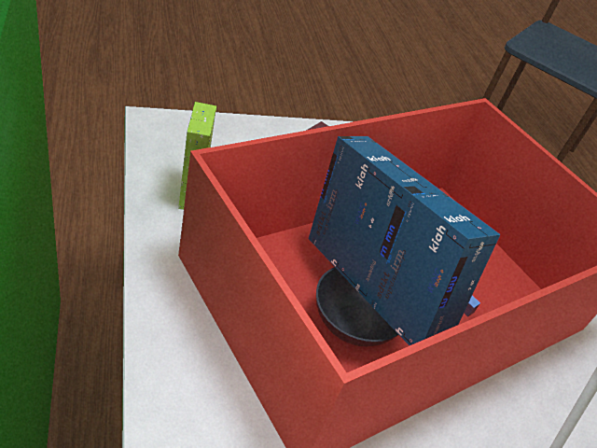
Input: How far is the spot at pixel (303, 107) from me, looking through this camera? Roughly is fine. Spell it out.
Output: one hundred three inches
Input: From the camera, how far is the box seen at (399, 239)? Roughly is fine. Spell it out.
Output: thirty-three inches
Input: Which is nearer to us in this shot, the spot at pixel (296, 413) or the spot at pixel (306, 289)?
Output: the spot at pixel (296, 413)
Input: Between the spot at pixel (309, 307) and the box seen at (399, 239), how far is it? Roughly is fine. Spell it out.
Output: nine inches
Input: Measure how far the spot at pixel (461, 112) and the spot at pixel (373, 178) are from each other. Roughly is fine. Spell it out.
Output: fourteen inches
